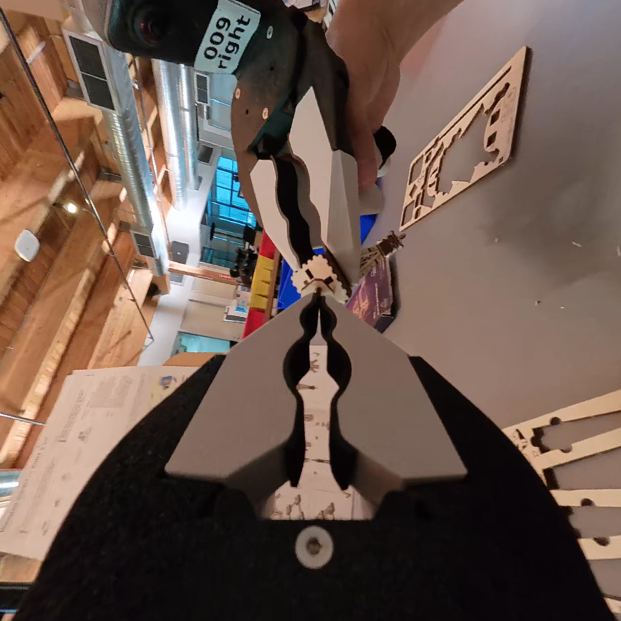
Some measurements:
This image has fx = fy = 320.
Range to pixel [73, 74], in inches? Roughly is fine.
159
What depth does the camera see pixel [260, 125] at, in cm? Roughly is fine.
20
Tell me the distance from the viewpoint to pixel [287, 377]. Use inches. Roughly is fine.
4
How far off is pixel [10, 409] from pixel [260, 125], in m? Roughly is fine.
4.92
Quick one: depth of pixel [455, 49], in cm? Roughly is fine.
37
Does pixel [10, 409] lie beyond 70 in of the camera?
Yes.
